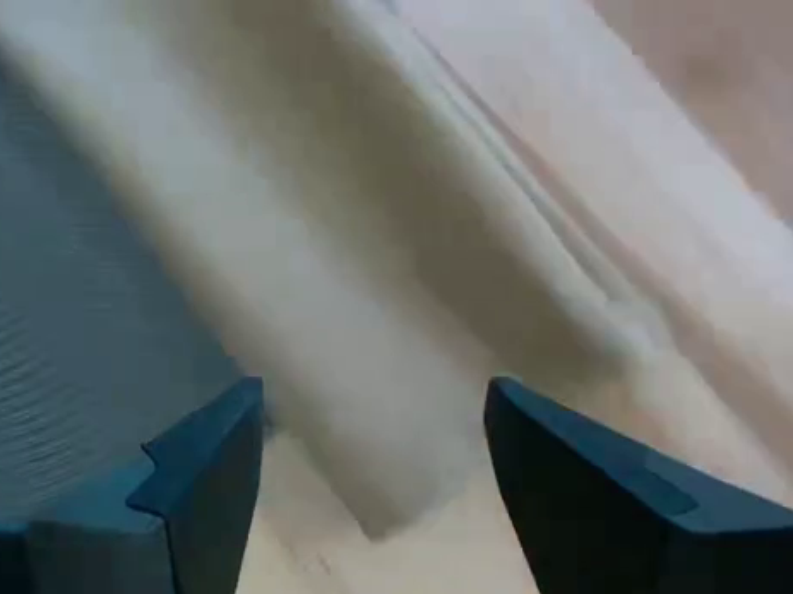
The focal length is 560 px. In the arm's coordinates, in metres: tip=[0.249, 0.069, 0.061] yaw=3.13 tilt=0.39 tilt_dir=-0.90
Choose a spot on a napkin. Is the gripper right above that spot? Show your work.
Napkin: at (382, 344)
Going straight down, the gripper lands at: (421, 351)
Offset right in the image ≈ -0.013 m
Offset up in the image ≈ 0.002 m
Image right, in the arm's axes = (cos(yaw), sin(yaw)) = (cos(3.13), sin(3.13)) = (-1.000, 0.012)
Image up, in the arm's axes = (-sin(yaw), cos(yaw)) = (-0.012, -1.000)
Move = offset right * image right + offset up * image up = -0.013 * (-1.000, 0.012) + 0.002 * (-0.012, -1.000) = (0.013, -0.002) m
New position = tip + move = (0.249, 0.069) + (0.013, -0.002) = (0.262, 0.067) m
Length of the move = sqrt(0.013^2 + (-0.002)^2) = 0.013 m
Lined up (within 0.02 m)? 0.013 < 0.02, so yes
